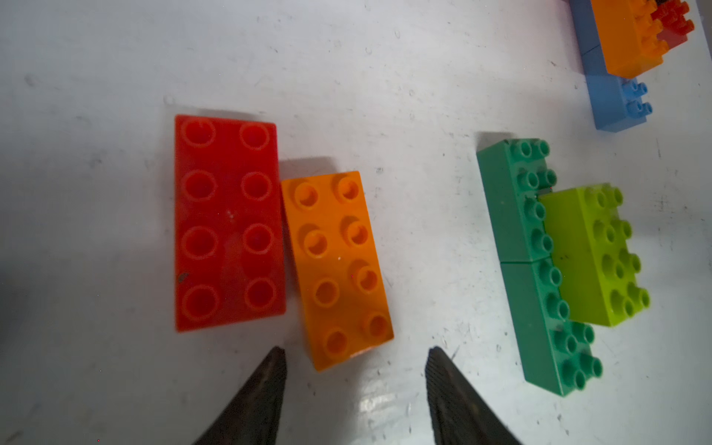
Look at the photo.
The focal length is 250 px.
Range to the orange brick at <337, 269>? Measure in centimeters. 9.1cm
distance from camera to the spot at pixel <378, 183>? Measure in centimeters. 12.6cm
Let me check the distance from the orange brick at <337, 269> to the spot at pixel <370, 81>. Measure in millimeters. 96mm
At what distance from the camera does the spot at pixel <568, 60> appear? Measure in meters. 0.209m
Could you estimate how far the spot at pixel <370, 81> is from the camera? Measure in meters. 0.133m
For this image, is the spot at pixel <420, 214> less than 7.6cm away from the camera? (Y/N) N
